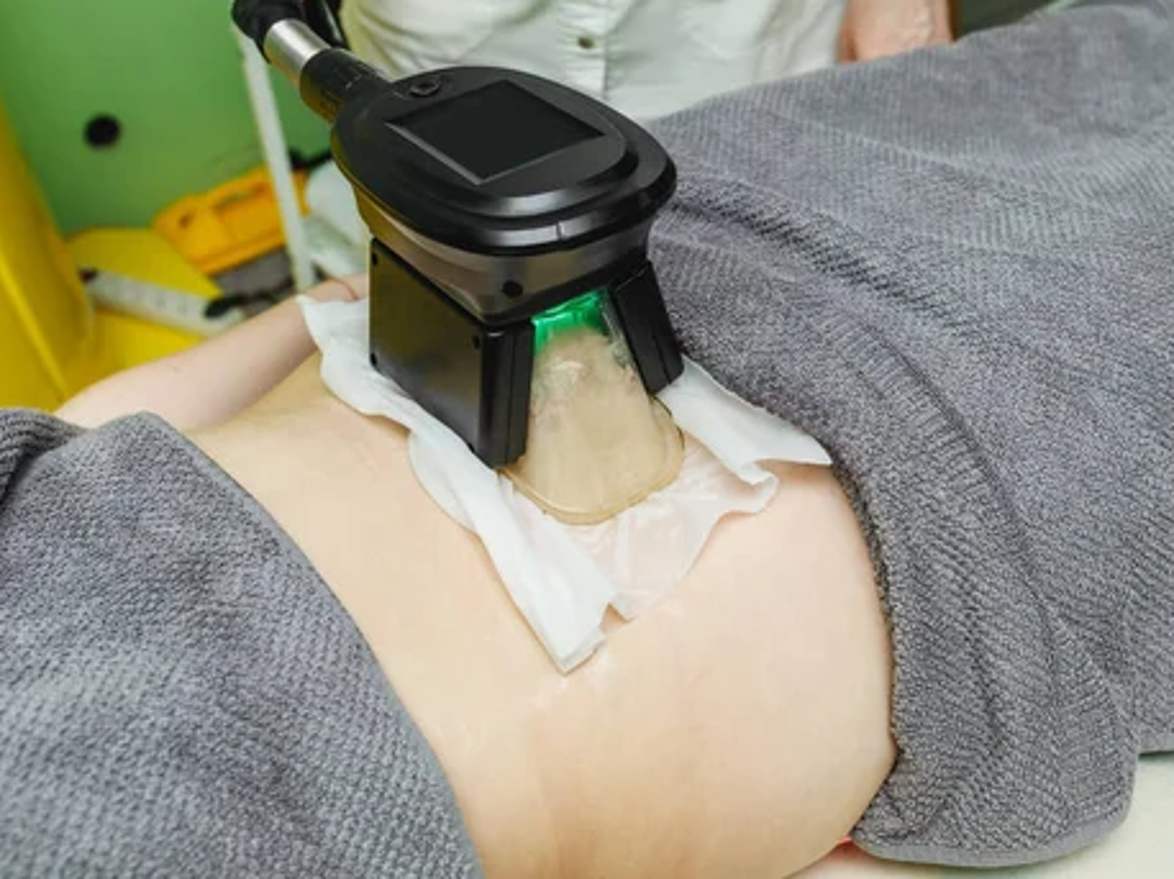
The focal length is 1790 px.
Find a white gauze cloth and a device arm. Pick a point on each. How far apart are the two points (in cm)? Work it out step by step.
White gauze cloth: at (562, 549), depth ≈ 88.2 cm
Device arm: at (293, 32), depth ≈ 97.0 cm
Difference across the image ≈ 30.9 cm
Depth difference = 97.0 - 88.2 = 8.8 cm
Distance = sqrt(difference across the image^2 + depth difference^2) = sqrt(30.9^2 + 8.8^2) = 32.1 cm
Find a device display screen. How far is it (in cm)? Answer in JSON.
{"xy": [496, 129], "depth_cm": 83.2}
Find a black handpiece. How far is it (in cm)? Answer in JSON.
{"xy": [478, 211], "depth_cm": 79.0}
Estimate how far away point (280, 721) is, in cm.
77.7
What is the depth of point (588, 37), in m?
1.295
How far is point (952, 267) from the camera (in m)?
0.992
